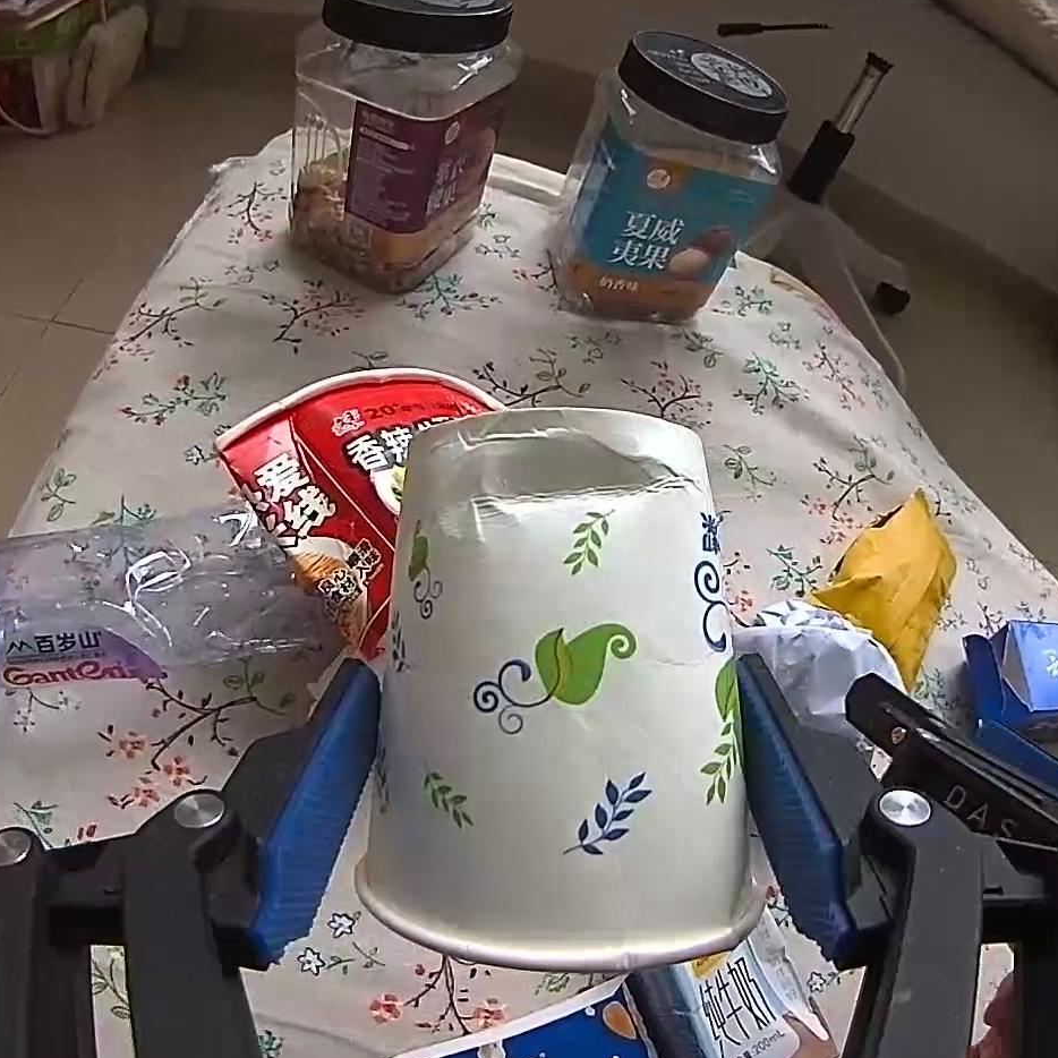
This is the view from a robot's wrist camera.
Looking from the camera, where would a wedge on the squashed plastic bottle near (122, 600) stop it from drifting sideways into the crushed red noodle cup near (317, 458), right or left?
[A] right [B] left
[A]

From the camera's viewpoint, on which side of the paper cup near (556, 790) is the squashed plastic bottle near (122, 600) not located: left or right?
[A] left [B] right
[B]

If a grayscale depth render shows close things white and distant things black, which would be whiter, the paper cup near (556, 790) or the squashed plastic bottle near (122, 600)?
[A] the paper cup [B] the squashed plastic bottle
[A]

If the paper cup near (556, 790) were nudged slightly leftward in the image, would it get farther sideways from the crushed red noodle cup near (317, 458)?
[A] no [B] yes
[A]

